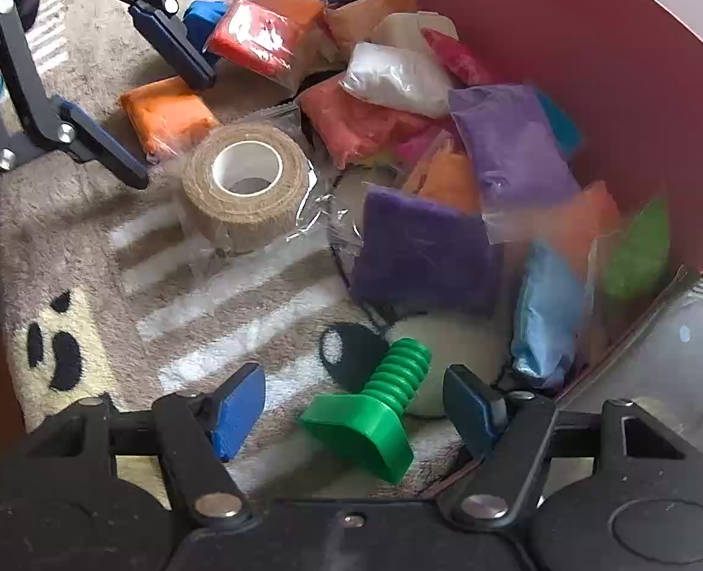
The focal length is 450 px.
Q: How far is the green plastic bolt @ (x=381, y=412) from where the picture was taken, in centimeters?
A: About 13.2 cm.
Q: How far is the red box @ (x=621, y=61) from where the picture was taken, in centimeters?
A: About 15.2 cm.
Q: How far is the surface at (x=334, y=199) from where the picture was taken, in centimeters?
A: About 19.8 cm.
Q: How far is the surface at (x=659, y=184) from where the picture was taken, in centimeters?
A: About 16.5 cm.
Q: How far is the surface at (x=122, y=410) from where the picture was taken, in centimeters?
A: About 16.1 cm.
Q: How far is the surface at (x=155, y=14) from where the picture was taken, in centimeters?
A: About 17.0 cm.
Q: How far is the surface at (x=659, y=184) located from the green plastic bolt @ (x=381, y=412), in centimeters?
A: About 15.8 cm.
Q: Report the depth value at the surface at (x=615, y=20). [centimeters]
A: About 14.3 cm.
